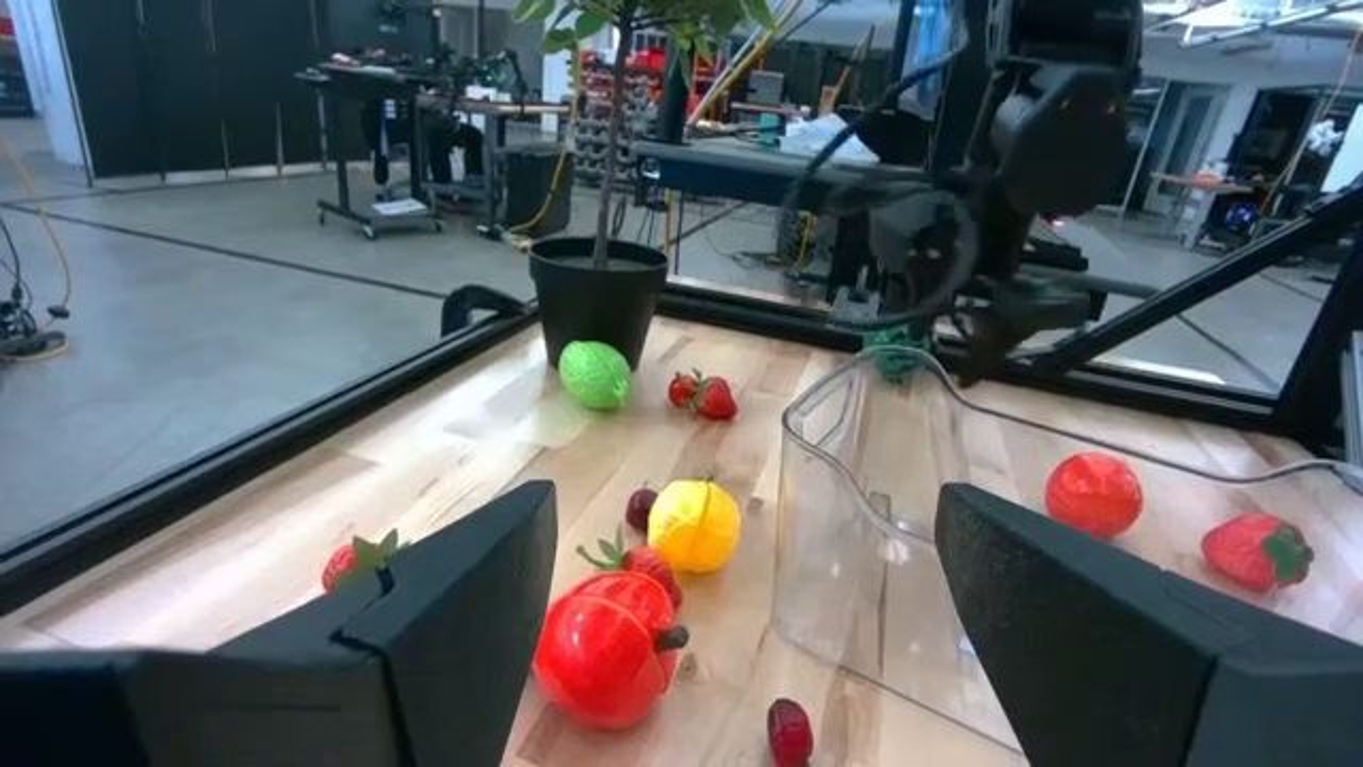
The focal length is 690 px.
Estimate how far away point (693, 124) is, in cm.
120.6
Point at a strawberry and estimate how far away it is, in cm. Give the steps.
Pixel: (1257, 550)
Edges: (1241, 585), (1275, 516)
Span in the image = sqrt((1275 - 1241)^2 + (585 - 516)^2) = 77 px
Actual span: about 4.7 cm
Depth = focal length * actual span / span in the image = 690 * 4.7 / 77 = 42.1 cm
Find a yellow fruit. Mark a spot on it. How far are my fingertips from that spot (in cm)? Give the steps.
Where the fingertips would meet: pixel (751, 511), depth: about 11.0 cm
Yellow fruit: pixel (693, 518), depth: about 36.1 cm
Forward = object depth - fingertip depth = 36.1 - 11.0 = 25.1 cm
Right of the fingertips: about -0.7 cm
Down from the fingertips: about 4.8 cm
Total distance = sqrt(forward^2 + right^2 + down^2) = sqrt(25.1^2 + (-0.7)^2 + 4.8^2) = 25.6 cm
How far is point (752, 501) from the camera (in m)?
0.442
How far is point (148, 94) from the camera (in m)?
4.133
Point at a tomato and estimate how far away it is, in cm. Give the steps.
Pixel: (612, 638)
Edges: (582, 723), (635, 573)
Span in the image = sqrt((635 - 582)^2 + (723 - 573)^2) = 159 px
Actual span: about 5.9 cm
Depth = focal length * actual span / span in the image = 690 * 5.9 / 159 = 25.6 cm
